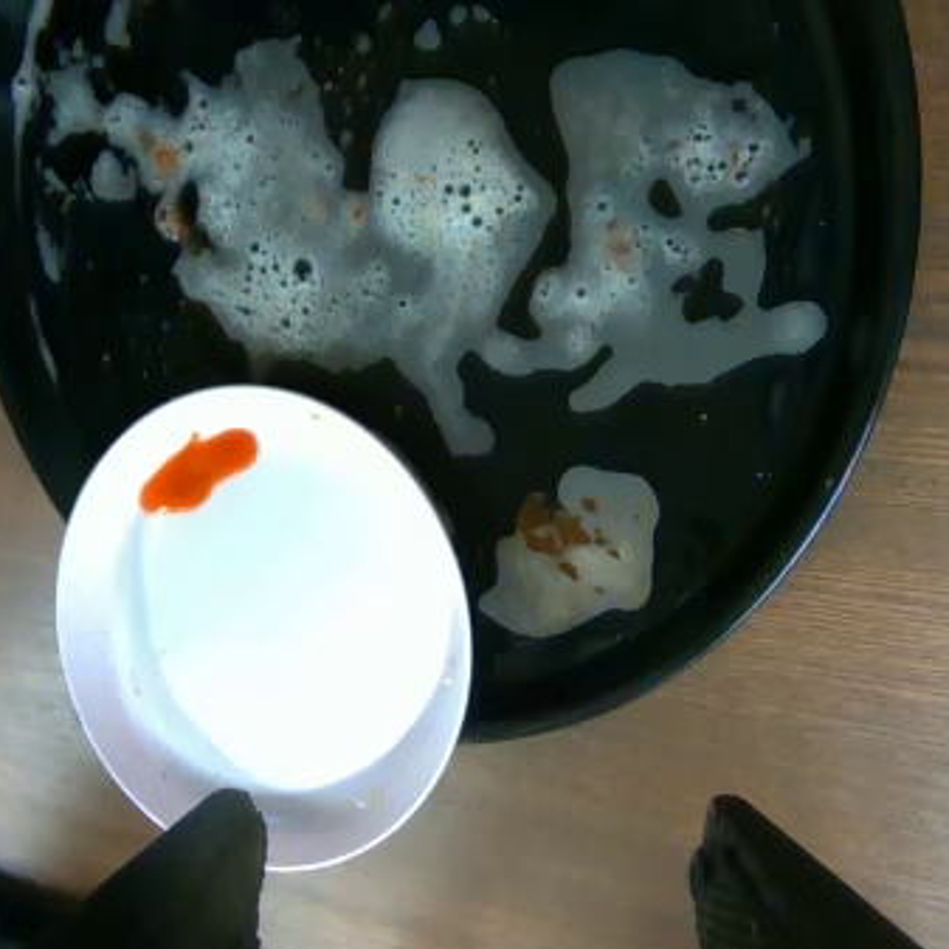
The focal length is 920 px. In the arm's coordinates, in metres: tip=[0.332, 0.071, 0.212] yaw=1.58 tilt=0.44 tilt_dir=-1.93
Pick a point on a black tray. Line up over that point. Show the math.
Black tray: pixel (747, 474)
Spot straight below the gripper: (756, 447)
Error right in the picture ≈ -0.002 m
Error up in the picture ≈ -0.009 m
Picture right, in the arm's axes = (cos(yaw), sin(yaw)) = (cos(1.58), sin(1.58)) = (-0.009, 1.000)
Picture up, in the arm's axes = (-sin(yaw), cos(yaw)) = (-1.000, -0.009)
Move = error right × picture right + error up × picture up = -0.002 × (-0.009, 1.000) + (-0.009) × (-1.000, -0.009) = (0.009, -0.002) m
Goal = tip + move = (0.332, 0.071) + (0.009, -0.002) = (0.341, 0.069) m
Length of the move = √(0.009² + (-0.002)²) = 0.009 m
Lined up already (within 0.02 m)? 0.009 < 0.02, so yes
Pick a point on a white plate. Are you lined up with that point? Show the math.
White plate: pixel (260, 609)
Spot straight below the gripper: (756, 447)
Error right in the picture ≈ -0.187 m
Error up in the picture ≈ -0.082 m
Picture right, in the arm's axes = (cos(yaw), sin(yaw)) = (cos(1.58), sin(1.58)) = (-0.009, 1.000)
Picture up, in the arm's axes = (-sin(yaw), cos(yaw)) = (-1.000, -0.009)
Move = error right × picture right + error up × picture up = -0.187 × (-0.009, 1.000) + (-0.082) × (-1.000, -0.009) = (0.084, -0.186) m
Goal = tip + move = (0.332, 0.071) + (0.084, -0.186) = (0.416, -0.115) m
Length of the move = √(0.084² + (-0.186)²) = 0.204 m
Lined up (within 0.02 m)? 0.204 ≥ 0.02, so no
